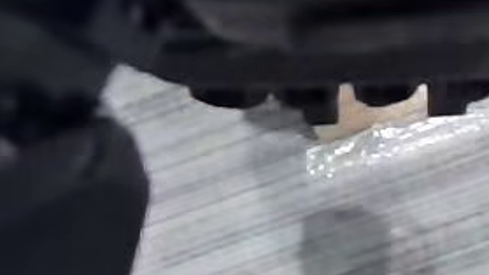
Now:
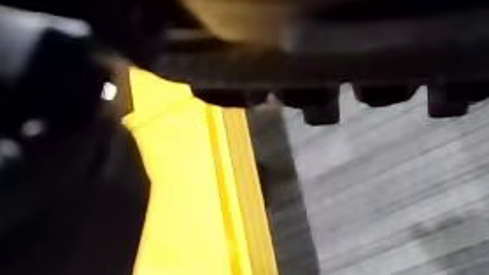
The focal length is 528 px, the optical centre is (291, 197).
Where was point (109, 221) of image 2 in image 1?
on the gripper
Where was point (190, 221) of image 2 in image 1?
out of view
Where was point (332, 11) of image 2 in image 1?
on the gripper
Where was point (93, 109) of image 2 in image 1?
on the gripper
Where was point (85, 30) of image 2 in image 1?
on the gripper
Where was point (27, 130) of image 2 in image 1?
on the gripper
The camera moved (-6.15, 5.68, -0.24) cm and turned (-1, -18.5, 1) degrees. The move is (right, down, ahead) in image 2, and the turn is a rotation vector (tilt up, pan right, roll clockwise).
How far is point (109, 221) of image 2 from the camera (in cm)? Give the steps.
Same point in image 1: it moves with the camera, so can't triangulate
Depth by eye ≈ 6.5 cm
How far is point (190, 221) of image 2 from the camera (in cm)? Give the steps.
Same point in image 1: out of view, so can't triangulate
Depth by eye ≈ 54.8 cm
